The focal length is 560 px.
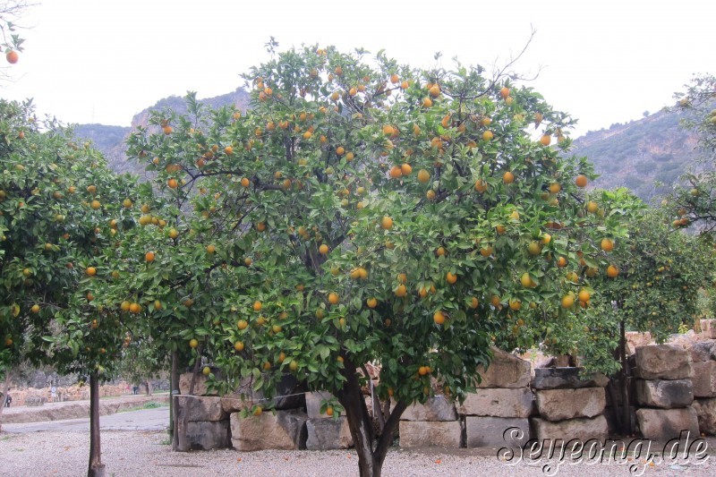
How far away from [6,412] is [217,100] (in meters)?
36.4

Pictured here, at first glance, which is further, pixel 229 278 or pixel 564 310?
pixel 229 278

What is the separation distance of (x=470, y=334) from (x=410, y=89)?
1.73m

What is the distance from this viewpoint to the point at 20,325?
5.21 metres

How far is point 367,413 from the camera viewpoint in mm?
4762

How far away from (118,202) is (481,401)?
240 inches

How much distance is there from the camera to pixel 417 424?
887cm

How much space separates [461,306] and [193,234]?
1953mm

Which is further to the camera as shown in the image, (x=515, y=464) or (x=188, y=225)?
(x=515, y=464)

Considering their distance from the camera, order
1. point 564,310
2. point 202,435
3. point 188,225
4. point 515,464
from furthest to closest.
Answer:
1. point 202,435
2. point 515,464
3. point 188,225
4. point 564,310

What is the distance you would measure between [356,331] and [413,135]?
1.29 meters

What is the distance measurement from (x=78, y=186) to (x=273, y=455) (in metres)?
5.53

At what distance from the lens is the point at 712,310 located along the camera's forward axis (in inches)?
501

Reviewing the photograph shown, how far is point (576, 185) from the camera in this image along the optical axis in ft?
11.2

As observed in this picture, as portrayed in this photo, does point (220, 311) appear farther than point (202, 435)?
No

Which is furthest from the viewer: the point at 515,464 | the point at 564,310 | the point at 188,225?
the point at 515,464

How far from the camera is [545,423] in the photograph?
8.54 metres

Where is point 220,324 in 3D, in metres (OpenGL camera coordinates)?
(-0.98, -0.61, -4.01)

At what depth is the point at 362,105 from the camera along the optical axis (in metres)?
4.68

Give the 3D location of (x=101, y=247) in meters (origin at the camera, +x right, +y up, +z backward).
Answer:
(-2.47, -0.09, -5.42)

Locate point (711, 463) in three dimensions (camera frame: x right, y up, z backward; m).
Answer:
(4.41, -2.81, -7.02)

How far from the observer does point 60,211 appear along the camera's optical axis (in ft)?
15.9

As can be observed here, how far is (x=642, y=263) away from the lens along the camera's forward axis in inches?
336
